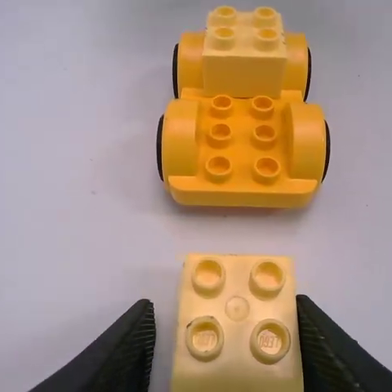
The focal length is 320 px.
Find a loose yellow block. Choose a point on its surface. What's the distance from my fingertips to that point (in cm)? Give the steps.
Where the fingertips would meet: pixel (222, 314), depth ≈ 9.5 cm
Loose yellow block: pixel (236, 363), depth ≈ 7.7 cm
Ahead = object depth - fingertip depth = 7.7 - 9.5 = -1.8 cm
Right of the fingertips ≈ 0.3 cm
Down from the fingertips ≈ 0.6 cm
Straight-line distance = √(ahead² + right² + down²) = √((-1.8)² + 0.3² + 0.6²) = 1.9 cm
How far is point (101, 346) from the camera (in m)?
0.07
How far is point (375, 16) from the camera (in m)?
0.21
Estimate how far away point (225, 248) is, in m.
0.12
